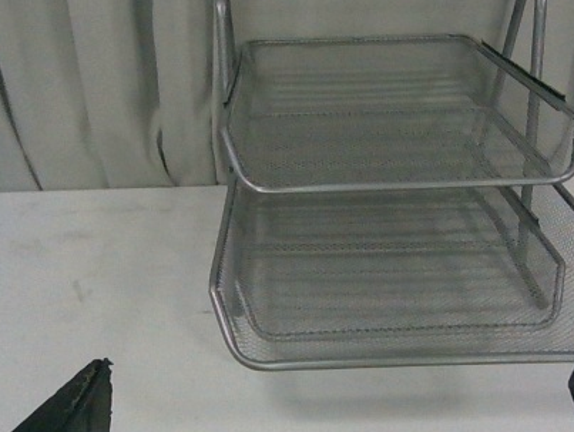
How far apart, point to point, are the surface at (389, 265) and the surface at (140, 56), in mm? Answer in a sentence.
A straight line from the surface at (389, 265) to the surface at (140, 56) would be 366 mm long.
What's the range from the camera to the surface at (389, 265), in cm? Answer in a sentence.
The camera sees the surface at (389, 265) at a depth of 59.7 cm.
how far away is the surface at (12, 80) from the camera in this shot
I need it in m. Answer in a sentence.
The surface at (12, 80) sits 0.645 m from the camera.
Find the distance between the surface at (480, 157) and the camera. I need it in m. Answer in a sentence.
In this image, the depth of the surface at (480, 157) is roughly 0.602 m.
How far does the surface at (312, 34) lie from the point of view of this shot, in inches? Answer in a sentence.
The surface at (312, 34) lies at roughly 26.5 in from the camera.
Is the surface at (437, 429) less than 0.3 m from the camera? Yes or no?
No
